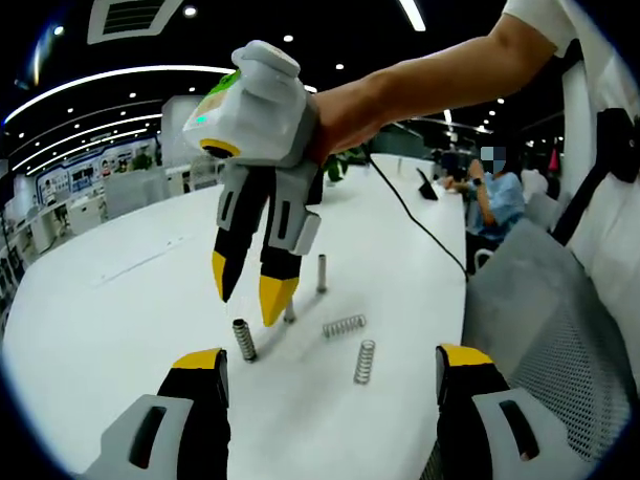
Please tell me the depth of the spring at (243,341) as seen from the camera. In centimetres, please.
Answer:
19.3 centimetres
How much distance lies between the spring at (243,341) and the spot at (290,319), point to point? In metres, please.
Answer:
0.083 metres
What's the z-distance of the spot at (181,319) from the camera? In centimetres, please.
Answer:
25.3 centimetres
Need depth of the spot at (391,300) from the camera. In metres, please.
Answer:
0.309 metres
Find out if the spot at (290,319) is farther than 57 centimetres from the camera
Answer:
nope
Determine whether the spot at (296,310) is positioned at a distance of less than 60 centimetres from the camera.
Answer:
yep
